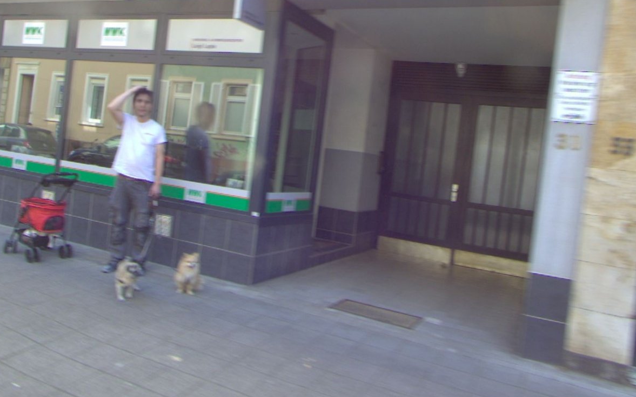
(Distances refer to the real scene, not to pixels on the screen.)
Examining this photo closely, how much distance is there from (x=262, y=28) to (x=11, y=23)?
13.4 ft

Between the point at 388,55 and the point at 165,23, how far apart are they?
3.61m

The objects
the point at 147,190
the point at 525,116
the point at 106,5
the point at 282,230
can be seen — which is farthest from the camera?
the point at 525,116

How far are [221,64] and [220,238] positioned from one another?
5.71 ft

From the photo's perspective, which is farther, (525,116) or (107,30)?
(525,116)

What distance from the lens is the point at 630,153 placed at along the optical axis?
392cm

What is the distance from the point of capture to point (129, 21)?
6056 mm

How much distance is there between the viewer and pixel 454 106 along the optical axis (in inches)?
321

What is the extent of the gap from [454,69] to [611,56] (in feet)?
13.7

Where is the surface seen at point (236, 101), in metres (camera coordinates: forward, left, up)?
(13.36, 2.05, 2.38)

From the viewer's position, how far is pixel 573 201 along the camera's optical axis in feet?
13.6

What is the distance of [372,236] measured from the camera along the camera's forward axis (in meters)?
8.54

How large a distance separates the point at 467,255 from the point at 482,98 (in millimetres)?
2281

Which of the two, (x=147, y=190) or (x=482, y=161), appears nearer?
(x=147, y=190)

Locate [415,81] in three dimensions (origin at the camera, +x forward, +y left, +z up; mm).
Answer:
(8270, -1525, 1759)

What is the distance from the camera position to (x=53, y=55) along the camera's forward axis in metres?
6.58

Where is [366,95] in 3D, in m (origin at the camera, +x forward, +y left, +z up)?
(7.80, -0.71, 1.46)

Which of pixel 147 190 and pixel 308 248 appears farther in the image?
pixel 308 248

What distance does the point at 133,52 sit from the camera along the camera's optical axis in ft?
19.7

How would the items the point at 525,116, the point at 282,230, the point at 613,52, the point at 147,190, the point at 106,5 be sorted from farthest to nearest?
the point at 525,116 > the point at 106,5 > the point at 282,230 > the point at 147,190 > the point at 613,52

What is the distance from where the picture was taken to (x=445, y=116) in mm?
8178

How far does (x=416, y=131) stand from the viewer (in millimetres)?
8427

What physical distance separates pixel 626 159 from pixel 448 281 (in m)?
3.34
